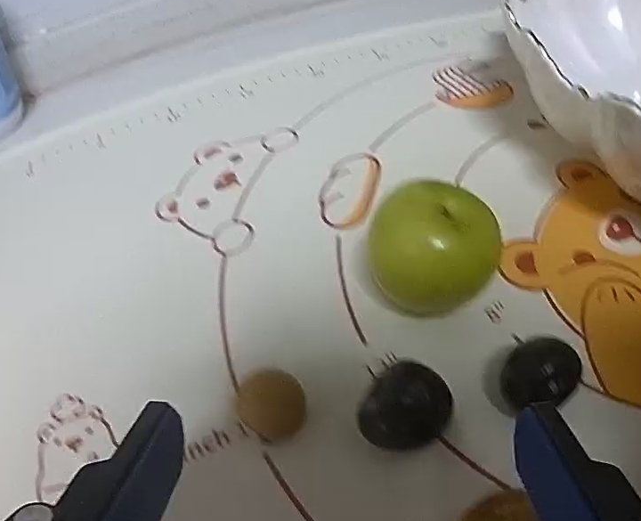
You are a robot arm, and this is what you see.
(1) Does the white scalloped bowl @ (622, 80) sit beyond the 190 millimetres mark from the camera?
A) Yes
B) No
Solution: A
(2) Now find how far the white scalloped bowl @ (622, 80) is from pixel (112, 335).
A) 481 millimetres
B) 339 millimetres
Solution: B
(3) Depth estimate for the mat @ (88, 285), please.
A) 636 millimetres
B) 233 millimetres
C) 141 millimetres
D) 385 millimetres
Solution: B
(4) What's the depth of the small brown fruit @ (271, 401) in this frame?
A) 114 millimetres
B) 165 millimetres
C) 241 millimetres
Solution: B
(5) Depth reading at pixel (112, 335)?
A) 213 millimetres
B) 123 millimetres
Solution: A
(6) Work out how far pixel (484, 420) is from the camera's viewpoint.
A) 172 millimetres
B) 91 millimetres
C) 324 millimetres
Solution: A
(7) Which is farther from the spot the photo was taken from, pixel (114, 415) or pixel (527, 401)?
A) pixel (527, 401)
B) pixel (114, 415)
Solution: B
